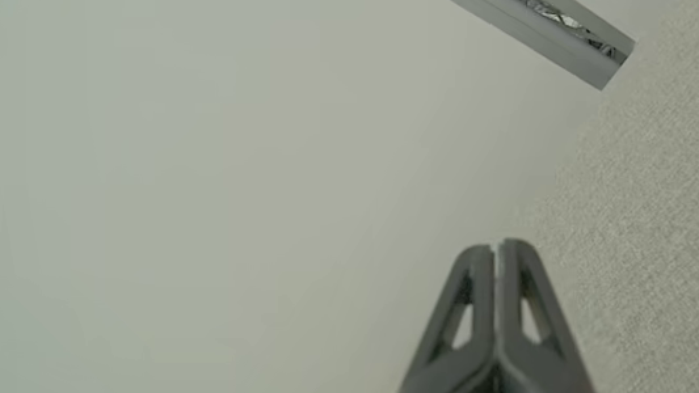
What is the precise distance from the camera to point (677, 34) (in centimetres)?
30.8

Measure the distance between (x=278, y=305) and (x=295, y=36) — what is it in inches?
14.30

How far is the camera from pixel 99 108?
0.742 meters

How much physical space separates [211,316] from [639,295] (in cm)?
71.5

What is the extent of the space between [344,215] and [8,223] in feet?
1.252

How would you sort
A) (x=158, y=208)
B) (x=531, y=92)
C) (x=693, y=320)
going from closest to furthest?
(x=693, y=320) < (x=531, y=92) < (x=158, y=208)

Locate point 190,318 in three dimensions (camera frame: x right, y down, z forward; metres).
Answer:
(-0.195, 0.154, 0.896)

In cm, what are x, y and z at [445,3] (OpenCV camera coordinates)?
(9.5, -19.5, 63.6)

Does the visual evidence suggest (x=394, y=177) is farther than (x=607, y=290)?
Yes

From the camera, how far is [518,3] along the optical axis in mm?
626

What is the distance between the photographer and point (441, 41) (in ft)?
2.159

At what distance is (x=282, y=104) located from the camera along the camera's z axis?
719mm

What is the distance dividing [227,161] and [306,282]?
0.188 m

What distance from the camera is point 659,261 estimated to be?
24.1cm

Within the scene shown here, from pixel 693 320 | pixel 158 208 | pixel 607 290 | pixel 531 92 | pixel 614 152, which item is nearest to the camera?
pixel 693 320

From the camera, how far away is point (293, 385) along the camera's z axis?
3.129ft

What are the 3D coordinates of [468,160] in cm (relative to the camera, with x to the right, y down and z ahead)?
(13.6, -4.1, 72.9)

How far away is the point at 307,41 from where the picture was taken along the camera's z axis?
0.677 meters

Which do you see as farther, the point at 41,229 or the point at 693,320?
the point at 41,229

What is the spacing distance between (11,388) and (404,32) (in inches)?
28.82

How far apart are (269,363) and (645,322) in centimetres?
75.2

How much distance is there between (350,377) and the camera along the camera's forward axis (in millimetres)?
937

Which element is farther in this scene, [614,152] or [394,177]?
[394,177]
